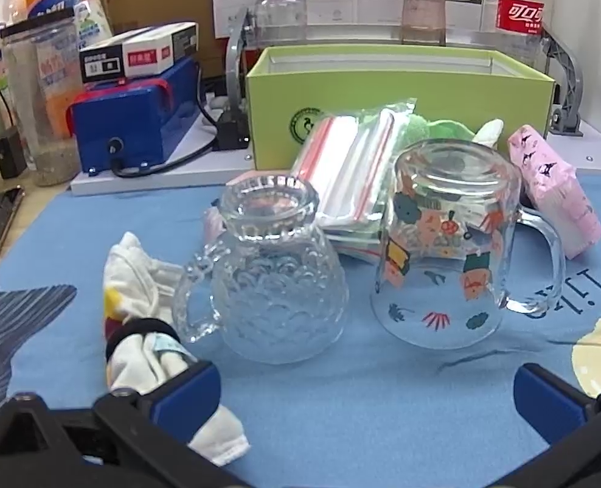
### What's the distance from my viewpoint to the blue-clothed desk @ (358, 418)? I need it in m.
0.213 meters.

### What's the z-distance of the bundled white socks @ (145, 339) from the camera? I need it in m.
0.218 meters.

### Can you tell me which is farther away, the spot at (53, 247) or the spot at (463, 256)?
The spot at (53, 247).

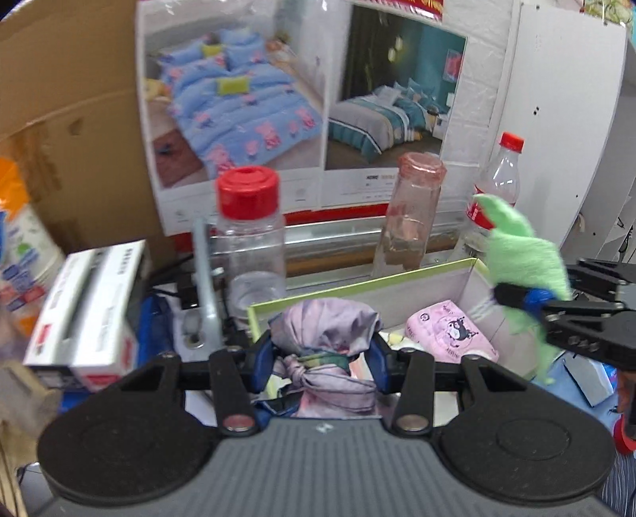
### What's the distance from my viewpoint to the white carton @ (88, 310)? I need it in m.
0.187 meters.

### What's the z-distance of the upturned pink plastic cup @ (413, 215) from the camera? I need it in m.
0.314 meters.

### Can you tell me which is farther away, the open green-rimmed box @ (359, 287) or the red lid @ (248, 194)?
The open green-rimmed box.

